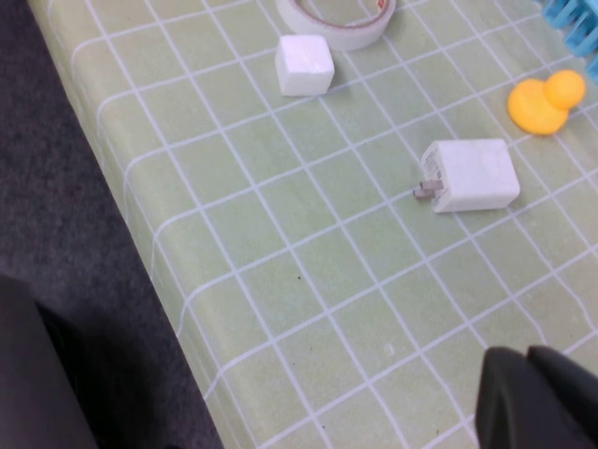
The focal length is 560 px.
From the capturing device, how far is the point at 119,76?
379 mm

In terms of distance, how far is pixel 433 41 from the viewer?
448 millimetres

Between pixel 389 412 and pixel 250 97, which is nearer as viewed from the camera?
pixel 389 412

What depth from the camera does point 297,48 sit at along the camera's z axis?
0.39 meters

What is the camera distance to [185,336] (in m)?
0.36

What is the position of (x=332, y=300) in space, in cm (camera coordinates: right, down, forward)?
(2.5, 4.3, 34.6)

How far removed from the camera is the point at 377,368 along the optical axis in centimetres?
33.5

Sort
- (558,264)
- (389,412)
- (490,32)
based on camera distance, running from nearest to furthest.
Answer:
(389,412) < (558,264) < (490,32)

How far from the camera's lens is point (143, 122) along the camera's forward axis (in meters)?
0.37

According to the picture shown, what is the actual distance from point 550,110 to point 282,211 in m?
0.21

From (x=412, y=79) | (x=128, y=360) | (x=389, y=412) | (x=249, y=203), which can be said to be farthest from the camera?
(x=128, y=360)

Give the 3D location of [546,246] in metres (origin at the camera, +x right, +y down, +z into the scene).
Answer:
(0.176, 0.011, 0.394)

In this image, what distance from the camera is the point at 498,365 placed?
0.342 feet

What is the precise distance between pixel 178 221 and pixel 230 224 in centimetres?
3.1

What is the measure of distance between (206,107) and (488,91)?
0.714ft

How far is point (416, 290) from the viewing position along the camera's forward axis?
0.36 meters

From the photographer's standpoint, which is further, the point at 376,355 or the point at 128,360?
the point at 128,360

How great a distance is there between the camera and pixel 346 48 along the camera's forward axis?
426 mm

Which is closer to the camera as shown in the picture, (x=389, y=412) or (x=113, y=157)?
(x=389, y=412)

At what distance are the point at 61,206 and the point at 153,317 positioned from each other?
227 mm

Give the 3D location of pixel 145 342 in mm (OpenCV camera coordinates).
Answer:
(-211, 161, 818)

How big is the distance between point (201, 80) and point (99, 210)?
55.0 cm

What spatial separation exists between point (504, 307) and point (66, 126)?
785 mm
